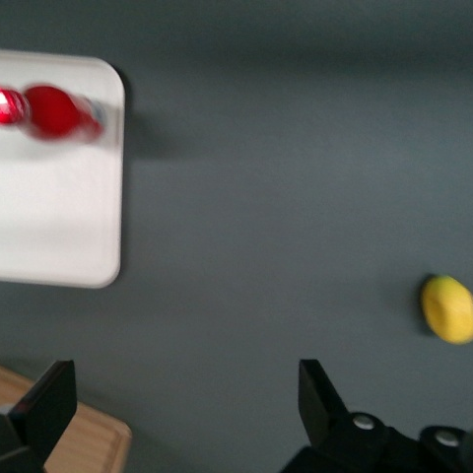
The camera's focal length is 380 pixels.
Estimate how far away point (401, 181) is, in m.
0.450
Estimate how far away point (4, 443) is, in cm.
8.7
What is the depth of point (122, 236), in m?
0.464
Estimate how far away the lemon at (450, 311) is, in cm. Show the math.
Actual span ≈ 8.2 cm
Opposite edges: (439, 276), (461, 343)
Span in the image = √((461 - 439)² + (343 - 276)²) = 71 px
Depth = focal length · actual span / span in the image = 380 · 8.2 / 71 = 43.9 cm
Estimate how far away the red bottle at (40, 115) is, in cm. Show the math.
Actual span ≈ 4.3 cm
Opposite edges: (40, 139), (41, 85)
Span in the image = √((41 - 40)² + (139 - 85)²) = 54 px
Depth = focal length · actual span / span in the image = 380 · 4.3 / 54 = 30.3 cm
